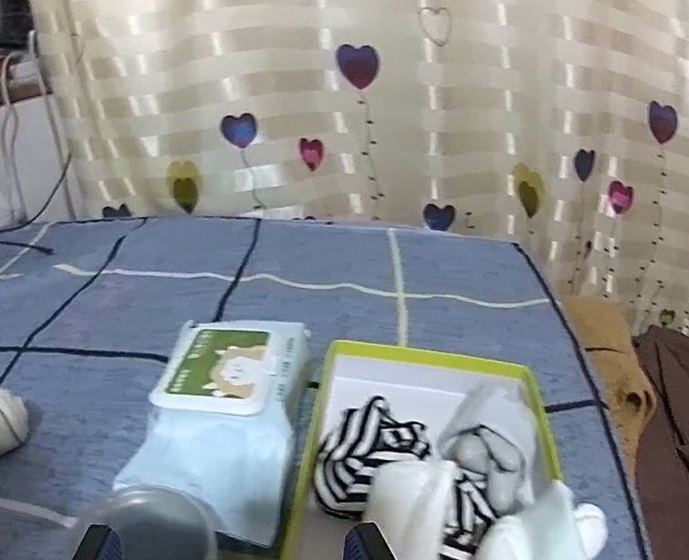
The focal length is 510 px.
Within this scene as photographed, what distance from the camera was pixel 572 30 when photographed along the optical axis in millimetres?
551

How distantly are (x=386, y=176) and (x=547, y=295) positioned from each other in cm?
30.1

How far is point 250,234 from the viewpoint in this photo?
61.6 cm

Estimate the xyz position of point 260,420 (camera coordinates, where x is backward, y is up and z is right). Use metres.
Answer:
(-0.251, -0.071, -0.042)

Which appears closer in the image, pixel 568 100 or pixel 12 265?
pixel 12 265

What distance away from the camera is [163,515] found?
0.666 ft

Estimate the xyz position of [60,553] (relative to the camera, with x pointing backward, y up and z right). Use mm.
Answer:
(-225, -151, -158)

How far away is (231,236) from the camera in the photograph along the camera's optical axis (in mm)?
610

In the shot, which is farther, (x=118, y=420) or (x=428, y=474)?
(x=118, y=420)

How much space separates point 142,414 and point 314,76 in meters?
0.508

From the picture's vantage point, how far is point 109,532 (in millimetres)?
94

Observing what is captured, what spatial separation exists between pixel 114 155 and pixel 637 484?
2.776 ft

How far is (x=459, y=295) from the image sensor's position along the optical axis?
52.0cm

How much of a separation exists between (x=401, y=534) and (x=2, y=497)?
25.3 cm

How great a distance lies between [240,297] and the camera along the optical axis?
1.593 feet

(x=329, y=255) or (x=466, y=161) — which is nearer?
(x=329, y=255)

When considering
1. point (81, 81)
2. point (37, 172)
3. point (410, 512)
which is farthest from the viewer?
point (37, 172)

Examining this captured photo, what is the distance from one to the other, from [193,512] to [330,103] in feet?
1.942

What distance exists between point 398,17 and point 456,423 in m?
0.507

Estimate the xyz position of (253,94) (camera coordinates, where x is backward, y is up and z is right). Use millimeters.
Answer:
(-627, 243, -104)

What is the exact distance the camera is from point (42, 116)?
0.716 m

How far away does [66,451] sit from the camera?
297mm

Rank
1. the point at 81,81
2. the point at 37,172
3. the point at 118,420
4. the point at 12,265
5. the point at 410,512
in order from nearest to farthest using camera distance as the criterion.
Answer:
the point at 410,512, the point at 118,420, the point at 12,265, the point at 81,81, the point at 37,172
